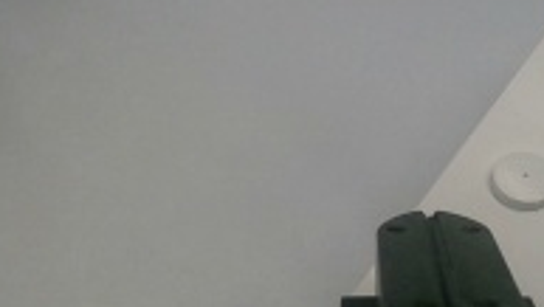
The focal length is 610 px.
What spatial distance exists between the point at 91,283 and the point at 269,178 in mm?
56

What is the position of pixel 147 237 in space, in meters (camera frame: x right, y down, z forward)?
(-0.033, 0.024, 0.174)

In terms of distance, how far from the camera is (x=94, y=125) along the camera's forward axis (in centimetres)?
20.5

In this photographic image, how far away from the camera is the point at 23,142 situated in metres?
0.20

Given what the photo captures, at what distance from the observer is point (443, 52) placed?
0.687ft

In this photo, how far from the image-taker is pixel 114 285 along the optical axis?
16.5cm

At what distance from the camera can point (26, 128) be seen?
207 mm

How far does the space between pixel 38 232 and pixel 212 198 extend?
0.159 ft

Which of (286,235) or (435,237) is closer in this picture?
(435,237)

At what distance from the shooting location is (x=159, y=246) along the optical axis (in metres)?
0.17

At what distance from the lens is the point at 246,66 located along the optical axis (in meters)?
0.22

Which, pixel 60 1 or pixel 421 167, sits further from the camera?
pixel 60 1

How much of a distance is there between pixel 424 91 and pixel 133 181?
0.10m

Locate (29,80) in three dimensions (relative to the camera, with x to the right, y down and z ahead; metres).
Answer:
(-0.079, -0.023, 0.222)

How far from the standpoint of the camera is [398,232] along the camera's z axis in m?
0.10

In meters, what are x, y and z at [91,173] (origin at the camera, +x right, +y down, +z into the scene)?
(-0.052, 0.007, 0.192)

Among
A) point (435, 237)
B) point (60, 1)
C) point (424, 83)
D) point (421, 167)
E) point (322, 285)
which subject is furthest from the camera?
point (60, 1)

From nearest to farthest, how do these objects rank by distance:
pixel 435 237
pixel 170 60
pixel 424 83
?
pixel 435 237
pixel 424 83
pixel 170 60

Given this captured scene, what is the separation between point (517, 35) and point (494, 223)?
0.11m

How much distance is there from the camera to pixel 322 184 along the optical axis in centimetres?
17.8

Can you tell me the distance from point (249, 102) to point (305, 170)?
34 millimetres

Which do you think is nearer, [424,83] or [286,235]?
[286,235]
